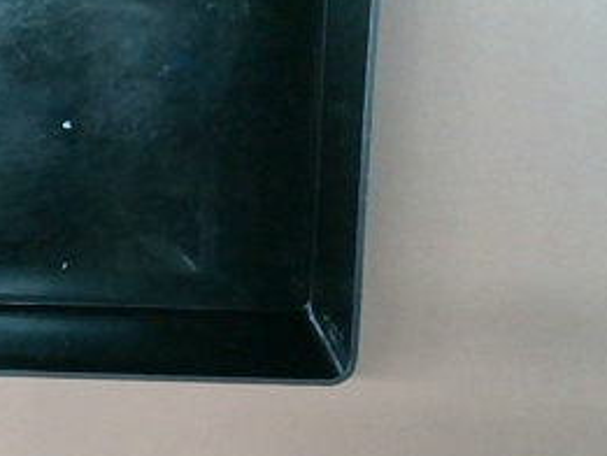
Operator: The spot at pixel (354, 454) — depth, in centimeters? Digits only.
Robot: 58.8
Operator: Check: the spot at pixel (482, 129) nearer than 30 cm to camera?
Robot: no
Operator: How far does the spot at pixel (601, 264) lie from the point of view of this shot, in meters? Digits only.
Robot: 0.582
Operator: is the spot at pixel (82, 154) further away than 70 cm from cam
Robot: no
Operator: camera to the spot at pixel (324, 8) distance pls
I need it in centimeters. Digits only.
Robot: 53.0
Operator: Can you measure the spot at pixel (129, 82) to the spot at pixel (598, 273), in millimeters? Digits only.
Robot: 306
